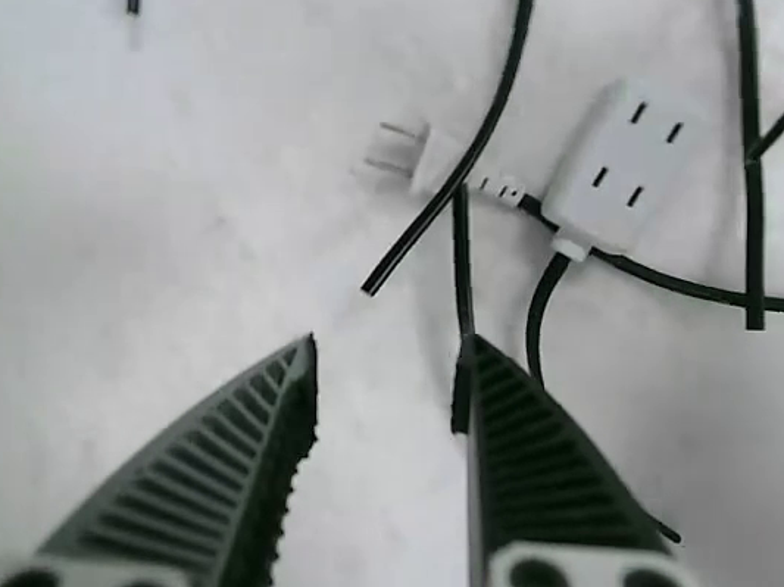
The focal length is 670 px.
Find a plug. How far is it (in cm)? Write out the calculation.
Pixel: (642, 133)
Edges: (569, 255), (666, 90)
Size in the image = √((666 − 569)² + (255 − 90)²) = 191 px
Physical size ≈ 5.6 cm
Depth = focal length × physical size / size in the image = 670 × 5.6 / 191 = 19.6 cm
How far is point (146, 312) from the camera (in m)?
0.229
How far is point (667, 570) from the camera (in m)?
0.073
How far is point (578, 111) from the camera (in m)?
0.201
